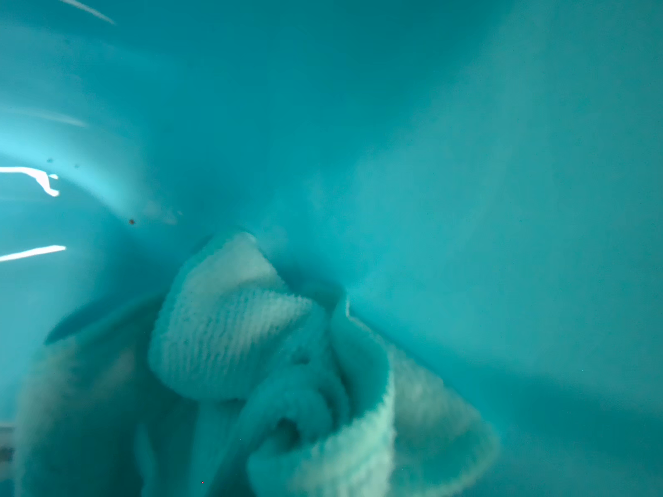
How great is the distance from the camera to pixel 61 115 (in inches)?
2.65

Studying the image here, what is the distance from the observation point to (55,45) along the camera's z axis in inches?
2.42

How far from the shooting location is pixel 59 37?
0.061 meters

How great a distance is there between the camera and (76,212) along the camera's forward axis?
0.255 feet

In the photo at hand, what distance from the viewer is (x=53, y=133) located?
0.068 meters

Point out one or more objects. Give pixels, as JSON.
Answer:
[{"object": "pale mint-green fluffy terry cloth", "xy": [232, 326]}]

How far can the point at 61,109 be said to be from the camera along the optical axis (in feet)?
0.219

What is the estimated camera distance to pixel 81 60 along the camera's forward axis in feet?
0.211
